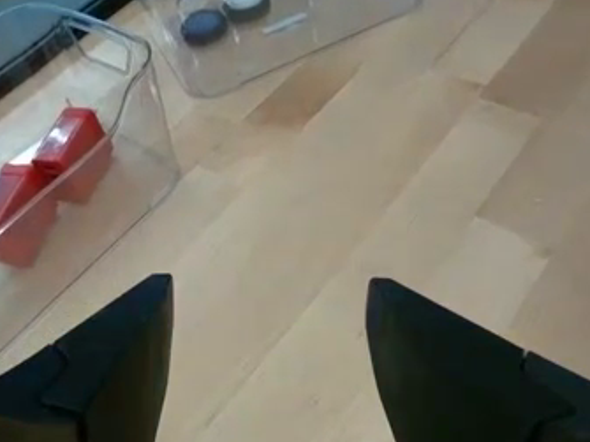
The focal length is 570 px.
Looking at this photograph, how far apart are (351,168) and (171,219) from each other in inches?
5.13

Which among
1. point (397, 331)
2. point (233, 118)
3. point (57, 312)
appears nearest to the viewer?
point (397, 331)

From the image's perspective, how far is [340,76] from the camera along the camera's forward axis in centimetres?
47.0

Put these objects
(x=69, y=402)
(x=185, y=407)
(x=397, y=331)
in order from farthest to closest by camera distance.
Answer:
(x=185, y=407), (x=397, y=331), (x=69, y=402)

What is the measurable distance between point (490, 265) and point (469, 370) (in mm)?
285

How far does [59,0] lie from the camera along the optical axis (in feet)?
7.89

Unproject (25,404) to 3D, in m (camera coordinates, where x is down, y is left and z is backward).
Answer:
(0.019, 0.028, -0.056)

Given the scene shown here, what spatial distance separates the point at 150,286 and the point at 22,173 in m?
0.32

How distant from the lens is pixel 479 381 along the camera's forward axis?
7.2cm

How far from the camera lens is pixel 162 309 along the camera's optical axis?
89 millimetres

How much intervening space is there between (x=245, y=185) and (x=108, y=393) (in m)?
0.35

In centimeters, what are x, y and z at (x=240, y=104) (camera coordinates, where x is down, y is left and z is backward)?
(-9.6, 4.6, -46.4)

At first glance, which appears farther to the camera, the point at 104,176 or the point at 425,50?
the point at 425,50

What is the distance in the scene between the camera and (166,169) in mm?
411

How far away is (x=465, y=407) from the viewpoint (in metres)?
0.07

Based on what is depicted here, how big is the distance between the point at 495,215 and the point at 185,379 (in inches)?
8.25

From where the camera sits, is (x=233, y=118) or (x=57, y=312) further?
(x=233, y=118)

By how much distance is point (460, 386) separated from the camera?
7.6cm

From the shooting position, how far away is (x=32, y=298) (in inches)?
14.40

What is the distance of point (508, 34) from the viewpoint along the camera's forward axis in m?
0.47

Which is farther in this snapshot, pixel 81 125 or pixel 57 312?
pixel 81 125

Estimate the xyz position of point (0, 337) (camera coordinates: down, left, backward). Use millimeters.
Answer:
(76, 191, -349)

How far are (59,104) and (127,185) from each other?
171 millimetres
